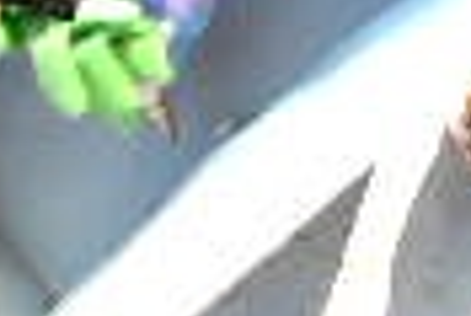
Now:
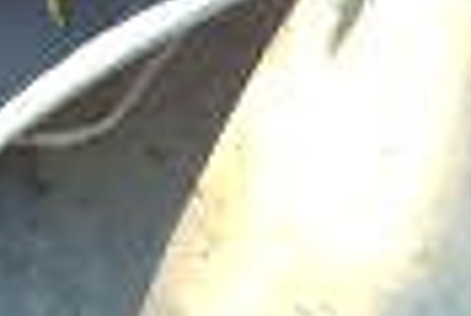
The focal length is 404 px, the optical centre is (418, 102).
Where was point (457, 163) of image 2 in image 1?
out of view
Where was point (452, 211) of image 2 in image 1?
out of view
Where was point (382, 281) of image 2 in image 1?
out of view
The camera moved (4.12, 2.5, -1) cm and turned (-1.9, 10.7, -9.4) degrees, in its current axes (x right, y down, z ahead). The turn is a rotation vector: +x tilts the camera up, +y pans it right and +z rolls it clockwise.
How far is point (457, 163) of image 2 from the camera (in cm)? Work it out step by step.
In image 1: out of view, so can't triangulate
Depth by eye ≈ 37.1 cm
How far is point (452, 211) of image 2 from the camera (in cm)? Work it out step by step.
In image 1: out of view, so can't triangulate
Depth by eye ≈ 37.6 cm
